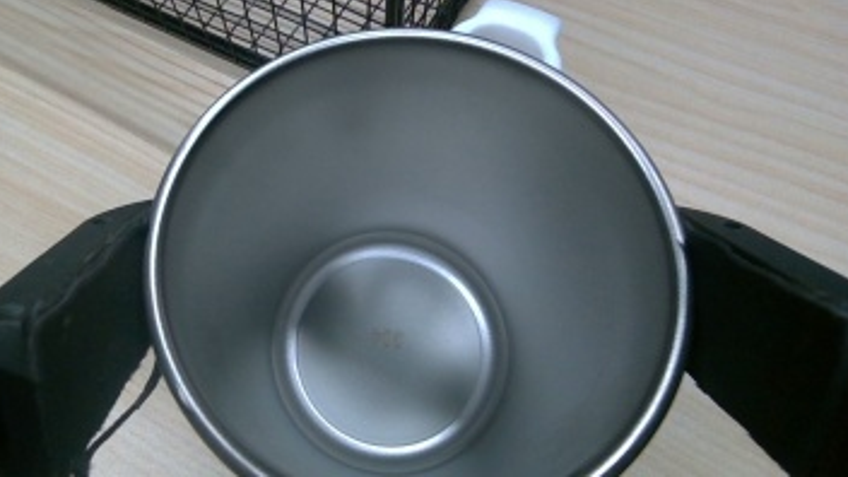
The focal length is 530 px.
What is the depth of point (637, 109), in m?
0.22
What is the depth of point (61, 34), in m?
0.24
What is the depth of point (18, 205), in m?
0.20
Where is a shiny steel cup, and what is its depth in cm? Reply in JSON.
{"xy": [417, 268], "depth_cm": 12.5}
